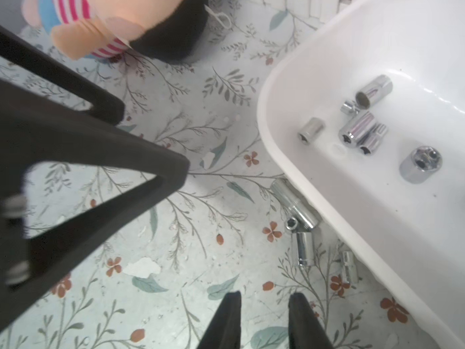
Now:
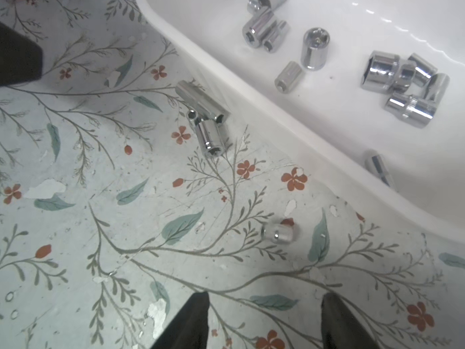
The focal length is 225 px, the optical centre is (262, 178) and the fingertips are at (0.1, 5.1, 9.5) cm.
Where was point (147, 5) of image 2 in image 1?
[266, 128]
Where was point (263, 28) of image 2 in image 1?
[361, 132]
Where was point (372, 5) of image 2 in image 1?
out of view
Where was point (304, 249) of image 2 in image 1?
out of view
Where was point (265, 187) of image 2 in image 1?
[362, 311]
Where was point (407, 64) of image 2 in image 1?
out of view
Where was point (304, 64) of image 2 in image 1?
[402, 173]
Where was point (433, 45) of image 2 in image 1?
out of view
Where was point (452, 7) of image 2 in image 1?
out of view
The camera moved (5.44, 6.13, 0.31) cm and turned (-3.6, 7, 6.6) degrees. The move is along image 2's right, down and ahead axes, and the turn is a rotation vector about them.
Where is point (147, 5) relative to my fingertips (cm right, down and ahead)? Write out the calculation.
Match in image 1: (266, 128)
Lens distortion: small
With the camera's turn undone = (266, 128) rotated by (3.6, -7, -6.6) degrees = (232, 114)
Disparity in y = 114 − 5 = 109 px
Pixels from centre = 114 − 178 = -64 px
Depth = (focal length × move down − pixels from centre × move ahead) ÷ disparity = (225 × 6.13 − (-64) × 0.31) ÷ 109 = (1379.25 − (-19.84)) ÷ 109 = 1399.09 ÷ 109 = 12.8 cm
Right of the camera ≈ -6.6 cm
Down from the camera ≈ -9.2 cm
From the fingertips = (right, down, depth) − fingertips = (-6.6, -9.2, 12.8) − (0.1, 5.1, 9.5) = (-6.7, -14.3, 3.3) cm
Is that point where the fingertips would close? no
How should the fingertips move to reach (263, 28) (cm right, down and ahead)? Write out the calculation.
Match in image 1: (361, 132)
Lens distortion: small, but non-square pixels can throw off triangulation
Depth by eye ≈ 18.6 cm
Right of the camera ≈ 0.0 cm
Down from the camera ≈ -11.6 cm
From the fingertips = (right, down, depth) − fingertips = (0.0, -11.6, 18.6) − (0.1, 5.1, 9.5) = (-0.1, -16.7, 9.1) cm
Is that point where the fingertips would close? no
